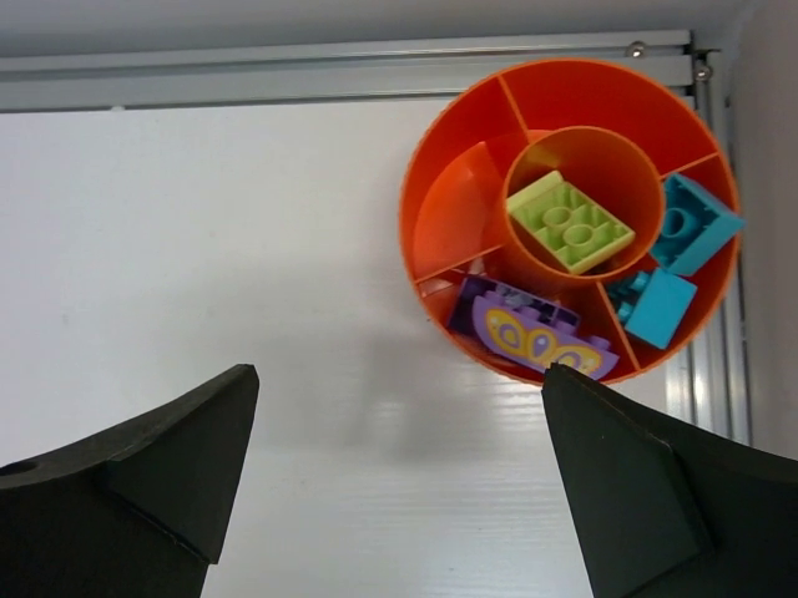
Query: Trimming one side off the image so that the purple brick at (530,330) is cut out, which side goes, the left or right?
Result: right
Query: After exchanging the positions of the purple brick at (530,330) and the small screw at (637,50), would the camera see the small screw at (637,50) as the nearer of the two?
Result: yes
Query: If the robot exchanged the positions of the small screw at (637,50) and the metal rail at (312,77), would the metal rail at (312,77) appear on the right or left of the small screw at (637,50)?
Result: right
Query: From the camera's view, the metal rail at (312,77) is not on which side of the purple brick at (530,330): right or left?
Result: right
